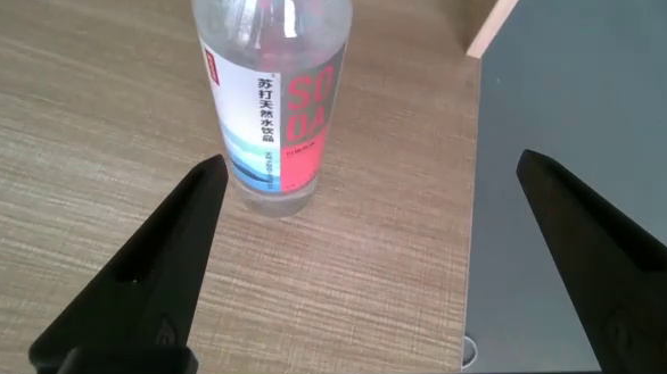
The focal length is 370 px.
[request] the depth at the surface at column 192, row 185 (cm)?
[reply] 10.5 cm
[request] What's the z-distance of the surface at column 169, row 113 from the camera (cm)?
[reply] 28.3 cm
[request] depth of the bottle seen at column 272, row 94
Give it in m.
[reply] 0.144 m
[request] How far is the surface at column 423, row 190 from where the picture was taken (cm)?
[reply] 28.4 cm
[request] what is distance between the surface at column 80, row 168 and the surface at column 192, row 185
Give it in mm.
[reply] 202 mm
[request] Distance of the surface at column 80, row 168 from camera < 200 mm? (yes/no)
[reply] No
